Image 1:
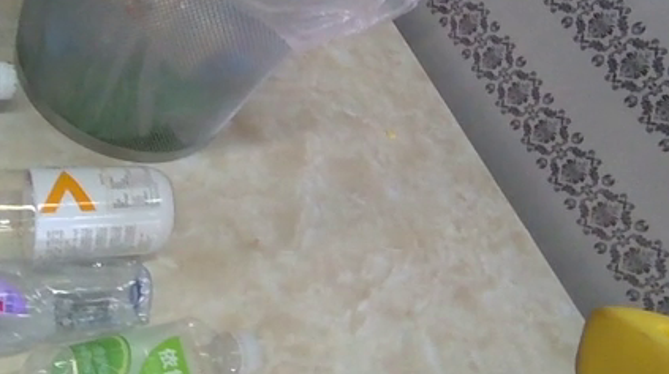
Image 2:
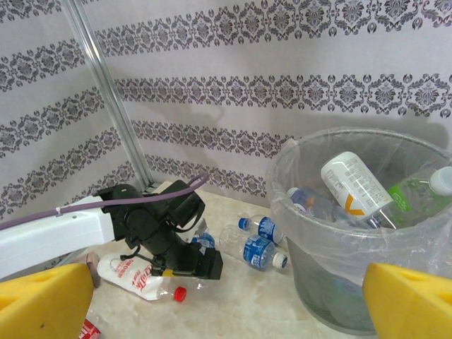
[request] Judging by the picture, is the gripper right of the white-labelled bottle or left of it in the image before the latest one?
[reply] right
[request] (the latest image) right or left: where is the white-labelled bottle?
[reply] right
